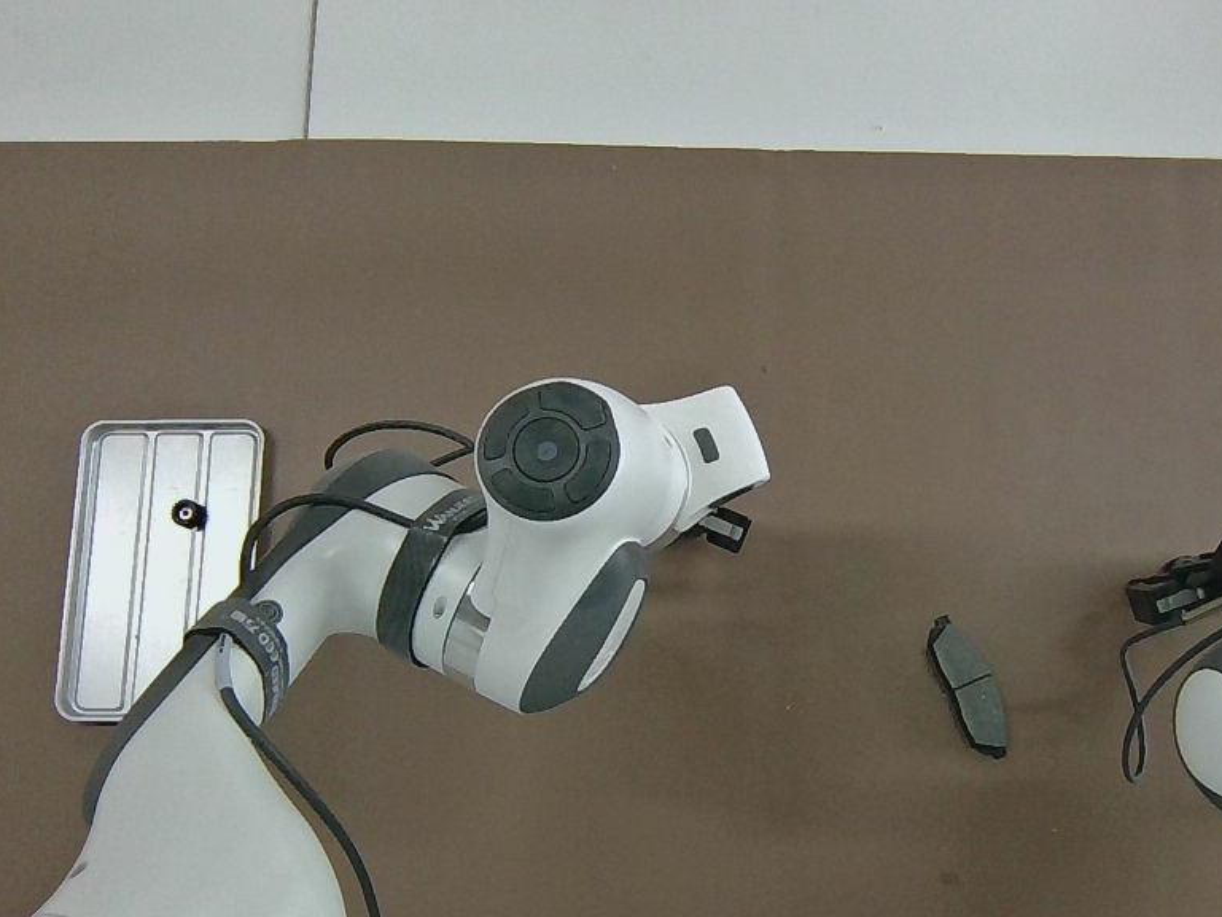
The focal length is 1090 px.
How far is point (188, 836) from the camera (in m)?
0.414
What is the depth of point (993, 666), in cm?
86.2
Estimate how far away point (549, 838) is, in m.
0.852
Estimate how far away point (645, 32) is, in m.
0.949
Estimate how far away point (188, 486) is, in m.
0.886
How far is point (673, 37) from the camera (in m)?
0.947
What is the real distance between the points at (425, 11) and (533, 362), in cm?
33.5
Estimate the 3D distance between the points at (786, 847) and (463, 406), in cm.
44.1
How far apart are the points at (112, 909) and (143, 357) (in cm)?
65.0
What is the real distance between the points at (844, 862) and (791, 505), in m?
0.286
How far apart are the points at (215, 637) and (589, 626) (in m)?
0.175
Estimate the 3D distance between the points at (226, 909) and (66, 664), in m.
0.576
